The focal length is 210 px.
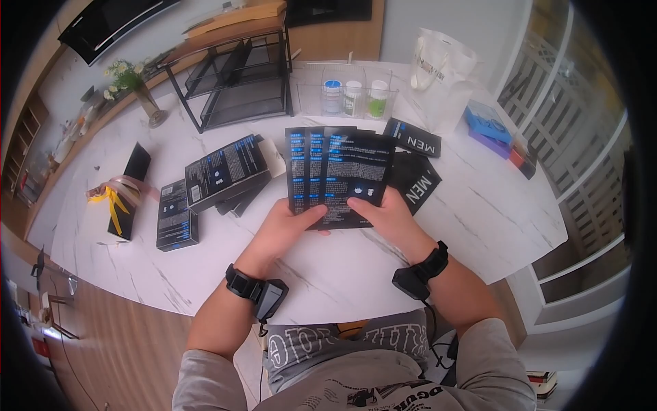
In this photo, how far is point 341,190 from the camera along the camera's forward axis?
0.311 meters

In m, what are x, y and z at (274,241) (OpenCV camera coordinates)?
(-0.062, 0.060, 0.297)

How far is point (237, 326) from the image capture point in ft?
0.895

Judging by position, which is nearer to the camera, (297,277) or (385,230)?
(385,230)

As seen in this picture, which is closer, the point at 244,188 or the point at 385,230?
the point at 385,230

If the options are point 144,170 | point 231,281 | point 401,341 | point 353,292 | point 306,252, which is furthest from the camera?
point 144,170

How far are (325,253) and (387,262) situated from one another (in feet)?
0.384

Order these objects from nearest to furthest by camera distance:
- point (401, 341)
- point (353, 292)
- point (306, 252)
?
1. point (353, 292)
2. point (306, 252)
3. point (401, 341)

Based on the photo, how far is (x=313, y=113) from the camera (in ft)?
1.844

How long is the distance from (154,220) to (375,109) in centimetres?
65.8

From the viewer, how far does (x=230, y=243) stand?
39.6 cm

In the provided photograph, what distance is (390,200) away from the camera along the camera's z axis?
11.87 inches

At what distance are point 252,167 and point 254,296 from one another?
22.0 centimetres

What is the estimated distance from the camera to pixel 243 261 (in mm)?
300

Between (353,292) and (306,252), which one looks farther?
(306,252)

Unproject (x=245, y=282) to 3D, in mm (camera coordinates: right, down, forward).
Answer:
(-108, 125, 287)

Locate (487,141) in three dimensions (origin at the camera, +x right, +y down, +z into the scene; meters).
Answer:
(0.545, -0.188, 0.489)

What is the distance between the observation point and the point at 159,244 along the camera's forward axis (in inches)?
14.83

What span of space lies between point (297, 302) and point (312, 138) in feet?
0.895

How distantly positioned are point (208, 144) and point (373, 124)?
0.471 m

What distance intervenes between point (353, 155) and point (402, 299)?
0.266 meters

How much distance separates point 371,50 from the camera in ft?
4.789

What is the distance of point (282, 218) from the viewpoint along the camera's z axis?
30.3cm
